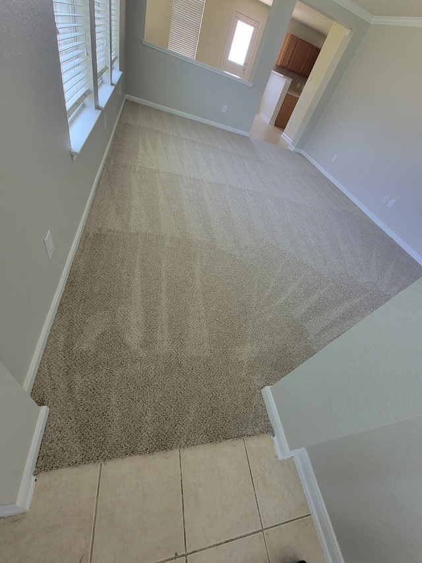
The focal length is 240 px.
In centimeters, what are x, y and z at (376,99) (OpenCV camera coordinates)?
(244, -267, 359)

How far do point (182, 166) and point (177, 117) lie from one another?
1.92 meters

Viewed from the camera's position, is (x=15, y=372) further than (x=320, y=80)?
No

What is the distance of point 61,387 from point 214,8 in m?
7.95

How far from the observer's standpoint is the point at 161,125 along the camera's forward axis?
3.57 metres

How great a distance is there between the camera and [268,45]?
3.57m

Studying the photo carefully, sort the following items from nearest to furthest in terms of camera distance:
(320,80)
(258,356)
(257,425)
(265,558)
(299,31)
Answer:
1. (265,558)
2. (257,425)
3. (258,356)
4. (320,80)
5. (299,31)

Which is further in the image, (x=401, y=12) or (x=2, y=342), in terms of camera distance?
(x=401, y=12)

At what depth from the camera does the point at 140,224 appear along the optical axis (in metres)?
1.88

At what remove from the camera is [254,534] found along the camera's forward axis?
88 cm

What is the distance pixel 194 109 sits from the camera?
4141mm

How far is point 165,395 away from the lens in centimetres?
110

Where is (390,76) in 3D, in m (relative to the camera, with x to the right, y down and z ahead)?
(2.52, -2.88, 3.43)

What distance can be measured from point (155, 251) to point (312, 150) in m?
4.55

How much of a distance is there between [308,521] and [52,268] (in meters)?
1.53

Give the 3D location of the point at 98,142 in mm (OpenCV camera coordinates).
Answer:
(-938, -1161, 2031)

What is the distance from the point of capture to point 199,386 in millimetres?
1173

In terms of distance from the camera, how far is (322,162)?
4543mm

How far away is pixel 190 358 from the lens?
4.14ft

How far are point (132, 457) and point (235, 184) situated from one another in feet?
9.15

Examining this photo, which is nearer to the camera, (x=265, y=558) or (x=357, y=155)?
(x=265, y=558)

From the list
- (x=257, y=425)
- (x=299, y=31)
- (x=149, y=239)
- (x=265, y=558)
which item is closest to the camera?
(x=265, y=558)

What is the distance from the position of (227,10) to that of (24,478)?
8.32 m
